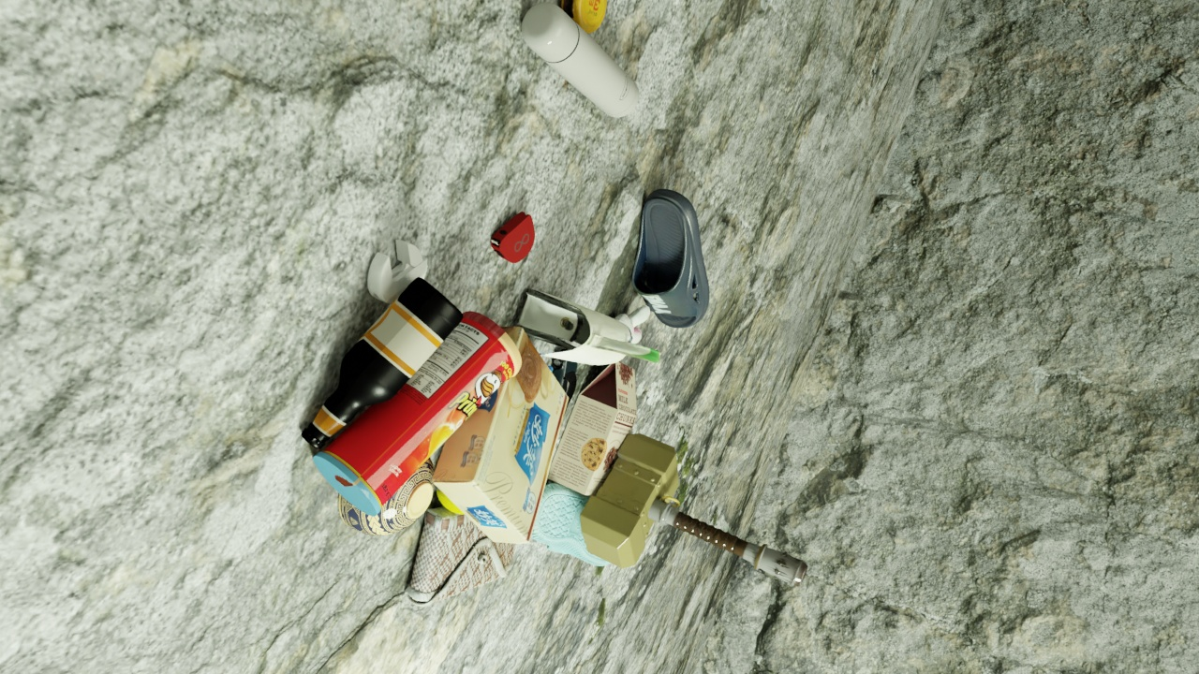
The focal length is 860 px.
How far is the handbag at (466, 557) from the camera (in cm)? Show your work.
Edge pixels: (438, 509), (414, 604)
Physical size across the line of sight: about 12.6 cm
Apparent size = sqrt((438 - 414)^2 + (604 - 509)^2) = 98 px
Depth = focal length * physical size / apparent size = 860 * 12.6 / 98 = 110.6 cm
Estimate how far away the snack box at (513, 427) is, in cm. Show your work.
Edge pixels: (528, 336), (471, 520)
Physical size across the line of sight: about 22.6 cm
Apparent size = sqrt((528 - 471)^2 + (520 - 336)^2) = 193 px
Depth = focal length * physical size / apparent size = 860 * 22.6 / 193 = 100.7 cm
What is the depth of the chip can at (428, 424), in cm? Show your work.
Edge pixels: (338, 493), (503, 328)
Physical size across the line of sight: about 23.3 cm
Apparent size = sqrt((503 - 338)^2 + (493 - 328)^2) = 233 px
Depth = focal length * physical size / apparent size = 860 * 23.3 / 233 = 86.0 cm
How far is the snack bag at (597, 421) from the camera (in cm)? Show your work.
Edge pixels: (627, 365), (567, 488)
Physical size across the line of sight: about 21.5 cm
Apparent size = sqrt((627 - 567)^2 + (488 - 365)^2) = 137 px
Depth = focal length * physical size / apparent size = 860 * 21.5 / 137 = 135.0 cm
